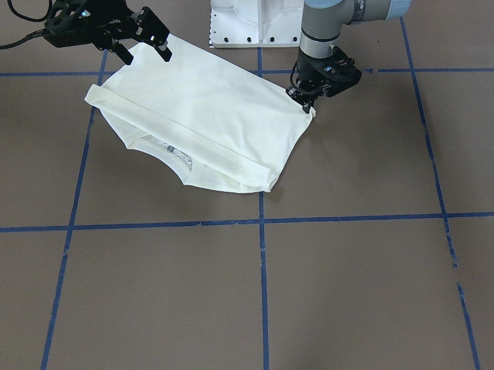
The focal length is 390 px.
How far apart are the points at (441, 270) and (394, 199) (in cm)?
17.4
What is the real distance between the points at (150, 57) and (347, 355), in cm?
81.3
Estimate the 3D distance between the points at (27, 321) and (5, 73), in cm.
61.3
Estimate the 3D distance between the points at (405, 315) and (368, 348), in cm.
9.9
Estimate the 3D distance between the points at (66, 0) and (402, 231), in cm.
73.9
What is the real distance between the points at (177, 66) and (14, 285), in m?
0.589
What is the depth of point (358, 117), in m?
0.958
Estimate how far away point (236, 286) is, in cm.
77.7
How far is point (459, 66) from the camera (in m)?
1.037
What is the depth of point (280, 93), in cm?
93.8
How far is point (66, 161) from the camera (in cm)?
87.3
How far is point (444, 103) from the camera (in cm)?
98.7
